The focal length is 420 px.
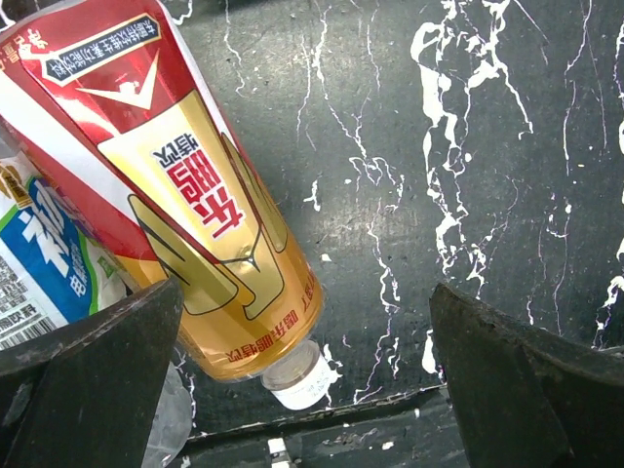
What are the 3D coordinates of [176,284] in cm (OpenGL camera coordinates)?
(-4.6, -1.7, -14.4)

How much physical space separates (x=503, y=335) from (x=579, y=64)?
222mm

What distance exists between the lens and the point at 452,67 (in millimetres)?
224

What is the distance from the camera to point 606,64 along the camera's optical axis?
246 millimetres

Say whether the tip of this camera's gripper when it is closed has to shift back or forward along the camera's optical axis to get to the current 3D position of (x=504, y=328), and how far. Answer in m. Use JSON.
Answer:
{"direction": "back", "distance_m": 0.052}

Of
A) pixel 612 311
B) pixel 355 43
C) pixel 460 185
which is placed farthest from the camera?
pixel 612 311

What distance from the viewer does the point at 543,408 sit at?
75mm

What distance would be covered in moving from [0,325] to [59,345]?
0.07m

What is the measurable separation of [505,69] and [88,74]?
208 millimetres

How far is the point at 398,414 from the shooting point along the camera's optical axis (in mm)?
273

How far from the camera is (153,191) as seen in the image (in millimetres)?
136

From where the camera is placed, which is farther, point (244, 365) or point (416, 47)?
point (416, 47)

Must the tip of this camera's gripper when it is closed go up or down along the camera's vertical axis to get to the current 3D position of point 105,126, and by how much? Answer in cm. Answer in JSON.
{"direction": "up", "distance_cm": 5.3}

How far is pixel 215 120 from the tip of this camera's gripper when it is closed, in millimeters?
69

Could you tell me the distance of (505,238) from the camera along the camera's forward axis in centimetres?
25.8

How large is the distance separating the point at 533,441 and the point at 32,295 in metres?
0.15

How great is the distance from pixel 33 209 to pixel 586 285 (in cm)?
31.7

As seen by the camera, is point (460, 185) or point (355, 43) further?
point (460, 185)

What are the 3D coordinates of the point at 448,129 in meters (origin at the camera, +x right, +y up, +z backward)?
(0.075, 0.058, -0.232)

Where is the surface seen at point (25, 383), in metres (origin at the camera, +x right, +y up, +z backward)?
(-0.048, -0.025, -0.070)

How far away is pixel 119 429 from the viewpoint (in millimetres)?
102

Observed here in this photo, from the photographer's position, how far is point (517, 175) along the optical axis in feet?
0.82

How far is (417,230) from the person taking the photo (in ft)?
0.79

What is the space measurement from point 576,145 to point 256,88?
0.19 meters

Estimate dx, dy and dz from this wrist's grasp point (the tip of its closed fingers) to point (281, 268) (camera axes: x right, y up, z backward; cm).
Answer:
(-0.9, 0.7, -1.4)

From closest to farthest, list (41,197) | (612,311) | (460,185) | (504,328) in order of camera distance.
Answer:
(504,328) → (41,197) → (460,185) → (612,311)

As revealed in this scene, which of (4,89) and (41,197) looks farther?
(41,197)
